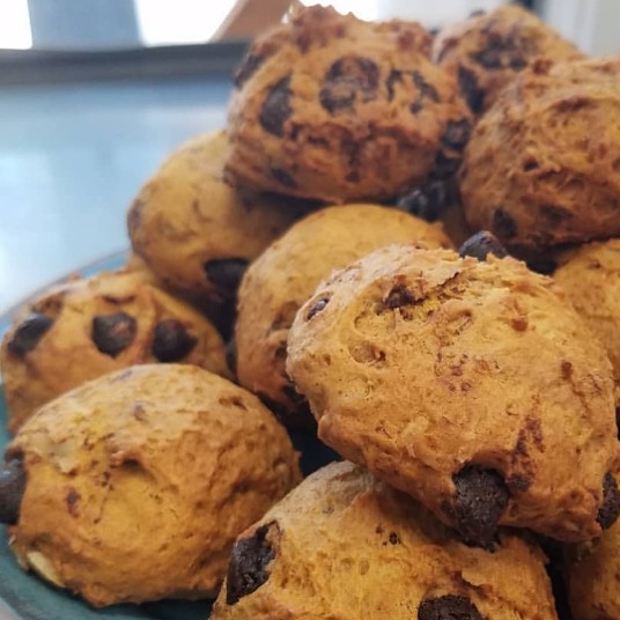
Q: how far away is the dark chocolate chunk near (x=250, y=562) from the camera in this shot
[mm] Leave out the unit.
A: 239
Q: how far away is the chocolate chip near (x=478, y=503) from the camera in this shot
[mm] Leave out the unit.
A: 221
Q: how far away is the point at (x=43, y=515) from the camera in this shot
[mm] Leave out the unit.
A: 260
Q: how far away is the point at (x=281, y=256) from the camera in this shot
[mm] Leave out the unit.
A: 288
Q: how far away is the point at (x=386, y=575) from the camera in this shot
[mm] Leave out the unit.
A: 231
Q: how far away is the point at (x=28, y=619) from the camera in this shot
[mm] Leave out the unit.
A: 248
